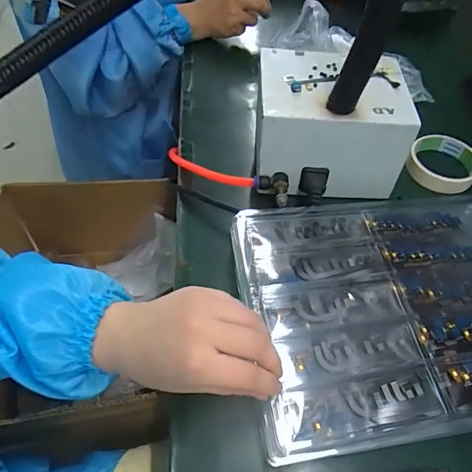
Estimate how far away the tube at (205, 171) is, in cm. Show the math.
Edge pixels: (168, 152), (255, 186)
True span ≈ 10.8 cm
Span in pixels = sqrt((255 - 168)^2 + (186 - 152)^2) = 93 px
Focal length ≈ 400 px
Distance from the camera = focal length * true span / span in pixels = 400 * 10.8 / 93 = 46.5 cm
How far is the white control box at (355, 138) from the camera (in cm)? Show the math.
Edge pixels: (256, 126), (421, 126)
True span ≈ 18.6 cm
Span in pixels = 421 - 256 = 165 px
Distance from the camera = focal length * true span / span in pixels = 400 * 18.6 / 165 = 45.1 cm
